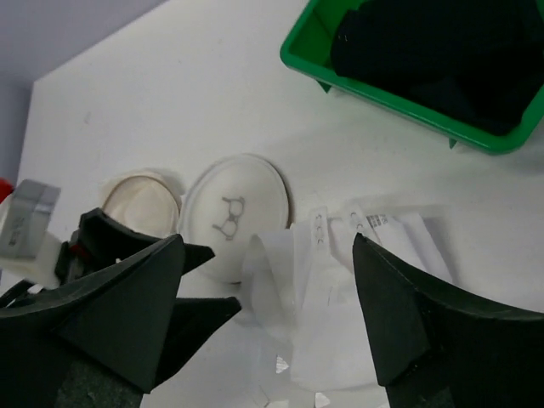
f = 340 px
Which has the larger distance to the camera, the point at [305, 207] or the point at [109, 334]? Tell me briefly.
Farther: the point at [305, 207]
how about the point at [408, 53], is it farther than 40 centimeters from the camera
Nope
What's the 3D distance the point at [109, 334] to the point at [33, 144]? Tell me briefly.
roughly 83.8 centimeters
Estimate depth: the point at [308, 308]. Tell me briefly.
Depth: 32.4 centimeters.
Compared with the point at [95, 282], is the point at [38, 165] closer to the camera?
Nope
If I drew a straight line from the point at [305, 207] to the point at [38, 165], how long would it be? Answer in a sentence.
That's roughly 64.2 centimeters.
How far back from the lens is the point at [33, 144]? Answer in a sentence.
I'd say 73.6 centimeters.
